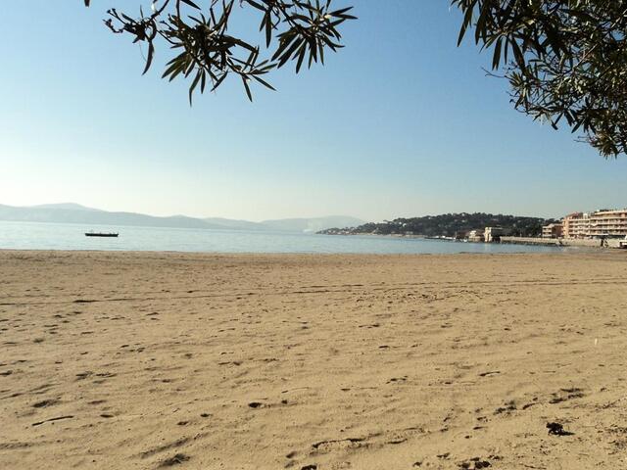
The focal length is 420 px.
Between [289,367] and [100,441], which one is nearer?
[100,441]

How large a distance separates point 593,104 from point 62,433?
553 centimetres

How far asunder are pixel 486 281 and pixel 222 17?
13324mm

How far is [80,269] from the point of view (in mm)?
16769

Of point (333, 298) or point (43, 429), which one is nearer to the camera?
point (43, 429)

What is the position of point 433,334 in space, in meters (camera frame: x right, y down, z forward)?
(1.79, 1.48, 6.09)

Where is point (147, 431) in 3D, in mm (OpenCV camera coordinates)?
(-1220, 1456, 3197)

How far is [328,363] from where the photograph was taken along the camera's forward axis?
473 cm

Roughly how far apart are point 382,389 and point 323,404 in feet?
2.15

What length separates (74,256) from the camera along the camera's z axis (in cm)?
2477

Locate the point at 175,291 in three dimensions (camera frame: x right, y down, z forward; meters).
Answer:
(-3.59, 1.48, 11.29)

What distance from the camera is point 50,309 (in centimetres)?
835

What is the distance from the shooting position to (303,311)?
26.7 ft

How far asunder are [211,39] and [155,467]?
2589 mm

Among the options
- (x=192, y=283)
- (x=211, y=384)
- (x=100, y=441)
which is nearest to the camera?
(x=100, y=441)

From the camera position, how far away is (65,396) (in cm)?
391

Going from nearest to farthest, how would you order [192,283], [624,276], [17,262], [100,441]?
[100,441]
[192,283]
[624,276]
[17,262]

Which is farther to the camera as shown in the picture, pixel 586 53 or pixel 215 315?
pixel 215 315

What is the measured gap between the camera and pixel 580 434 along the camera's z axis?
110 inches

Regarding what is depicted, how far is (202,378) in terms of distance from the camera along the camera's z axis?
4.33 meters

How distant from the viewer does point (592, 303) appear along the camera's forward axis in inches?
354

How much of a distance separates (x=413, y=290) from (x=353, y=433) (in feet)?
28.4

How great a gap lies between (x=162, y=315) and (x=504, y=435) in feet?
21.2
